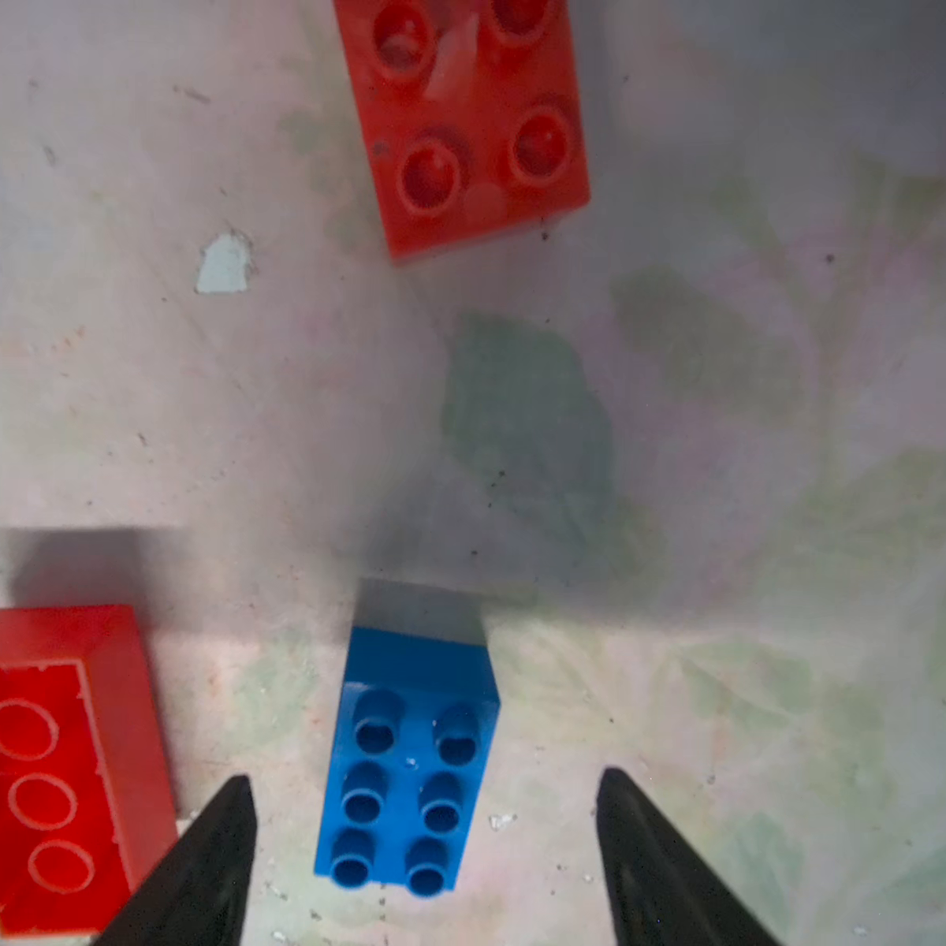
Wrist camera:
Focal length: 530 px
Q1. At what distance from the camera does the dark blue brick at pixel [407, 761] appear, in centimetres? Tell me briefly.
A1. About 10.9 cm from the camera.

